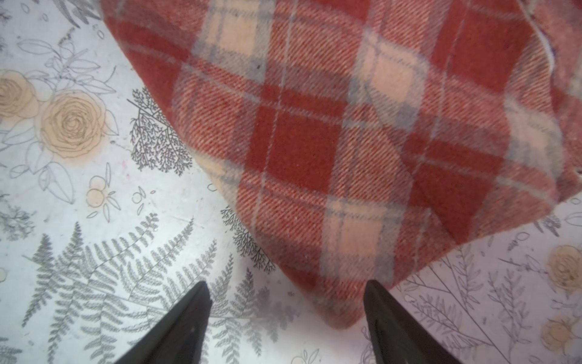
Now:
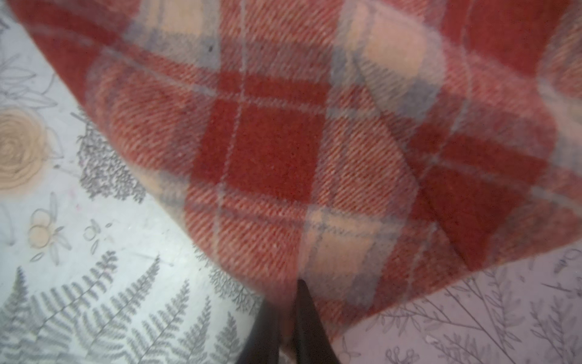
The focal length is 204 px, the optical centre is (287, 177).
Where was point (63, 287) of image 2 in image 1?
[112, 240]
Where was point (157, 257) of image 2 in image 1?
[191, 220]
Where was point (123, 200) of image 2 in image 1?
[166, 172]
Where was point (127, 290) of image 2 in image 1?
[165, 246]
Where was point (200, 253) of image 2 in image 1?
[228, 219]
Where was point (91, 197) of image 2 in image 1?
[139, 169]
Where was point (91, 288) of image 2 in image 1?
[135, 243]
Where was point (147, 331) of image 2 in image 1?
[180, 280]
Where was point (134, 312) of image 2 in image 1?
[170, 264]
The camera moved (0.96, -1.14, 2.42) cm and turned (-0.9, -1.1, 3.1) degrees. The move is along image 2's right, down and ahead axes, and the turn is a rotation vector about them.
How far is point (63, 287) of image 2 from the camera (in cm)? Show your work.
Same point in image 1: (112, 240)
Lens distortion: small, but non-square pixels can throw off triangulation
Depth: about 9.9 cm
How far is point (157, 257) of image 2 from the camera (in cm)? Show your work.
Same point in image 1: (191, 220)
Lens distortion: small
Corrected for the turn = (191, 220) rotated by (0.9, 1.1, -3.1) degrees = (198, 221)
Disparity in x = 198 - 157 = 41 px
Pixels from centre = 198 - 287 = -89 px
Depth = (focal length * move right - pixels from centre * move ahead) / disparity = (204 * 0.96 - (-89) * 2.42) / 41 = (195.84 - (-215.38)) / 41 = 411.22 / 41 = 10.0 cm
